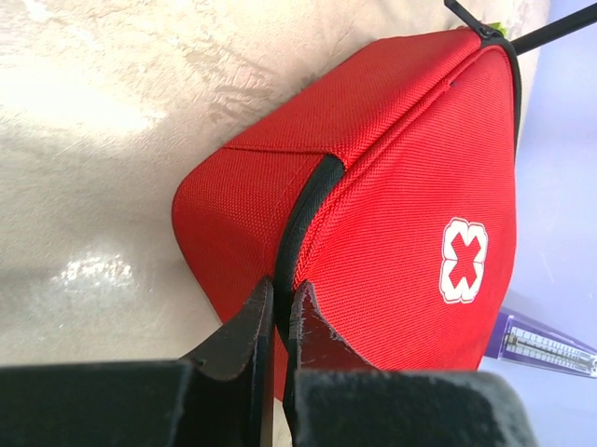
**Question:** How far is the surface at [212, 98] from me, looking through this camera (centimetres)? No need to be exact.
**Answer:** 19 cm.

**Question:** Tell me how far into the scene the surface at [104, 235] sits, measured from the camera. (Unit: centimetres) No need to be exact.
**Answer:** 17 cm.

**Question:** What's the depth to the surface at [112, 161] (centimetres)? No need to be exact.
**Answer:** 16 cm.

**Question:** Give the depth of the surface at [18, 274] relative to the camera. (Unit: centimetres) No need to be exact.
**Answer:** 14 cm.

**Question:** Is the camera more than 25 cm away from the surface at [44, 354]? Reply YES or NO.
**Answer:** NO.

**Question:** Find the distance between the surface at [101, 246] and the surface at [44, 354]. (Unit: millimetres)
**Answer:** 51 mm.

